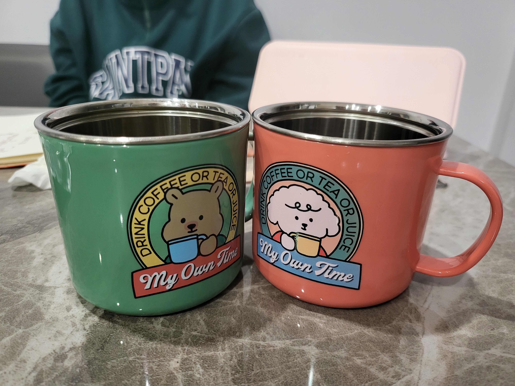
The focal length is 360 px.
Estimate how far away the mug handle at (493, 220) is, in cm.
15.7
